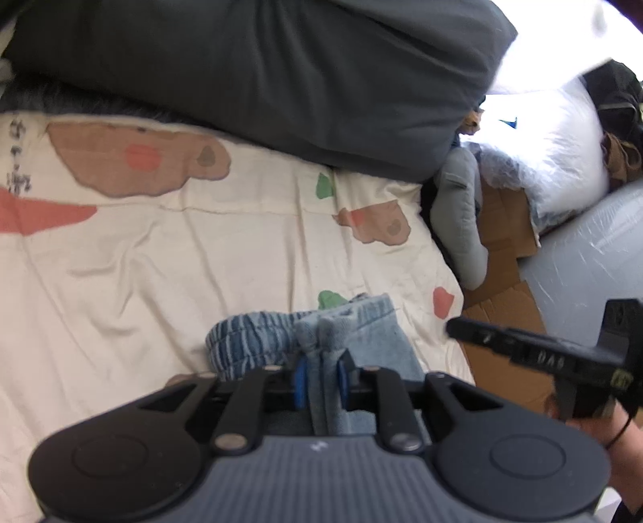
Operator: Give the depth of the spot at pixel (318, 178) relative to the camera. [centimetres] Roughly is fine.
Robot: 41 cm.
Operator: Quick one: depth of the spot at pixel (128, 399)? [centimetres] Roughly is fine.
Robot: 14 cm.
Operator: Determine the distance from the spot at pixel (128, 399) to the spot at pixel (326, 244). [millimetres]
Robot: 263 mm.
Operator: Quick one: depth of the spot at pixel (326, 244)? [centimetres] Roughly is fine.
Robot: 34 cm.
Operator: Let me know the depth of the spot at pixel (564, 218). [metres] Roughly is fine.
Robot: 0.51 m.
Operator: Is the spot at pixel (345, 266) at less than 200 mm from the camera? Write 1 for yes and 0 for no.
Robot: 0
